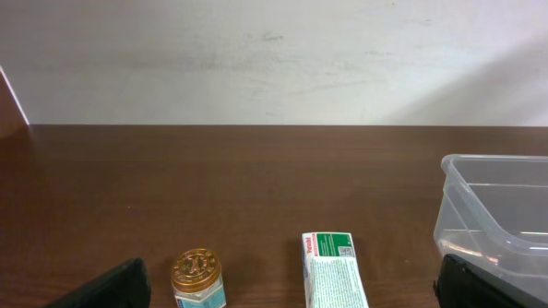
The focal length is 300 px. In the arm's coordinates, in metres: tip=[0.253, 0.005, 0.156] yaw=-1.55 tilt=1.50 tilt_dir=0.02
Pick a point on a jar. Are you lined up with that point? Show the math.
Jar: pixel (197, 281)
Spot straight below the gripper: below the image
Offset right in the image ≈ -0.075 m
Offset up in the image ≈ 0.094 m
Image right, in the arm's axes = (cos(yaw), sin(yaw)) = (cos(-1.55), sin(-1.55)) = (0.021, -1.000)
Image up, in the arm's axes = (-sin(yaw), cos(yaw)) = (1.000, 0.021)
Move = offset right × image right + offset up × image up = -0.075 × (0.021, -1.000) + 0.094 × (1.000, 0.021) = (0.092, 0.077) m
Target = tip + move = (0.253, 0.005) + (0.092, 0.077) = (0.345, 0.082) m
Distance to move = √(0.092² + 0.077²) = 0.120 m
Lined up (within 0.02 m)? 0.120 ≥ 0.02, so no
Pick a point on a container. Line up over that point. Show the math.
Container: pixel (513, 222)
Spot straight below the gripper: below the image
Offset right in the image ≈ 0.256 m
Offset up in the image ≈ 0.201 m
Image right, in the arm's axes = (cos(yaw), sin(yaw)) = (cos(-1.55), sin(-1.55)) = (0.021, -1.000)
Image up, in the arm's axes = (-sin(yaw), cos(yaw)) = (1.000, 0.021)
Move = offset right × image right + offset up × image up = 0.256 × (0.021, -1.000) + 0.201 × (1.000, 0.021) = (0.206, -0.252) m
Target = tip + move = (0.253, 0.005) + (0.206, -0.252) = (0.459, -0.247) m
Distance to move = √(0.206² + (-0.252)²) = 0.325 m
Lined up before moving (within 0.02 m)? 0.325 ≥ 0.02, so no
